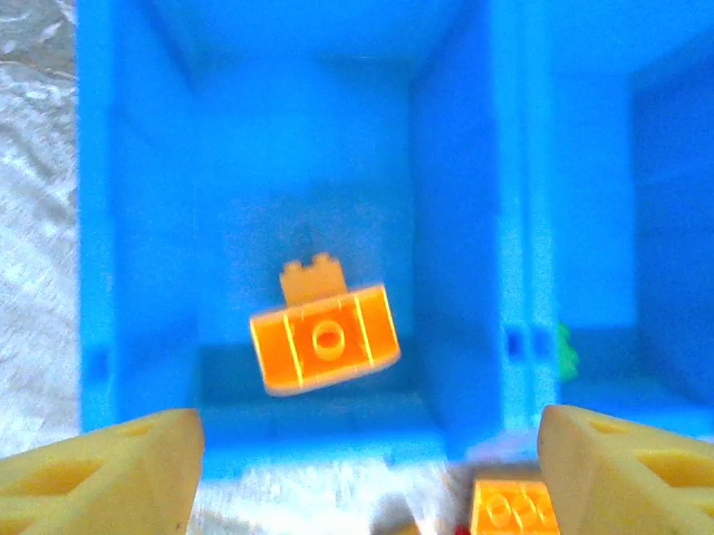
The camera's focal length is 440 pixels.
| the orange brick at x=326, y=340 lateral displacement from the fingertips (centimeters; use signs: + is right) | -1.8 |
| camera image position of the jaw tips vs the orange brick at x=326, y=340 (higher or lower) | lower |
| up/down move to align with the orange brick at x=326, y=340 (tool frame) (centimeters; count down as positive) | 3.6 |
